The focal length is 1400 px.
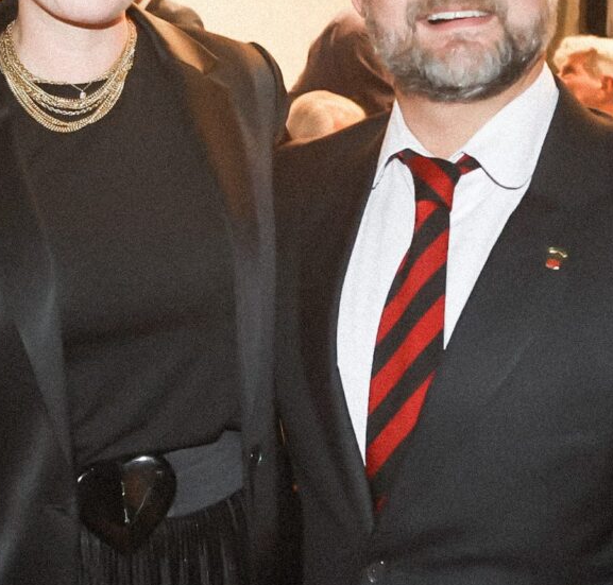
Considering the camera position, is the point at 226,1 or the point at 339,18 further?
the point at 226,1

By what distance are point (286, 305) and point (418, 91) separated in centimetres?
30

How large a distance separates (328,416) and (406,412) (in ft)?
0.30

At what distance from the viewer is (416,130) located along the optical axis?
5.28 feet

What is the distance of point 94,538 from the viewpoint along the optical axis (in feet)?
5.40

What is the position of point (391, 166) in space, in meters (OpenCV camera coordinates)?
(0.10, -0.15, 1.63)

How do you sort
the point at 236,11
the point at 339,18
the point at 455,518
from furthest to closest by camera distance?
1. the point at 236,11
2. the point at 339,18
3. the point at 455,518

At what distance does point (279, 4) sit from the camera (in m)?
7.46

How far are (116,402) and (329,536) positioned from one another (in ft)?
0.95

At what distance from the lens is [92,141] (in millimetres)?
1654

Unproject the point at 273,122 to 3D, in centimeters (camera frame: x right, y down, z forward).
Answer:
(-4, -22, 184)

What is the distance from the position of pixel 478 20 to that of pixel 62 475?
683 millimetres

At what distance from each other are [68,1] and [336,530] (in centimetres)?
67

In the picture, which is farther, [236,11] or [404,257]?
[236,11]

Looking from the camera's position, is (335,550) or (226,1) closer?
(335,550)

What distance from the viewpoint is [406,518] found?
149 centimetres

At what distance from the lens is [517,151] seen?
154 centimetres

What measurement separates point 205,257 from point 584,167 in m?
0.45

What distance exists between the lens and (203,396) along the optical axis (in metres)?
1.66

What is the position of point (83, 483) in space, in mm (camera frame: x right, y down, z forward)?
(-257, 220, 1604)

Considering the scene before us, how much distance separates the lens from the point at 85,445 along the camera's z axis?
5.28 ft

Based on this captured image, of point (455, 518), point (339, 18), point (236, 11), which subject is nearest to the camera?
point (455, 518)

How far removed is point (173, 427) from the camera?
64.8 inches
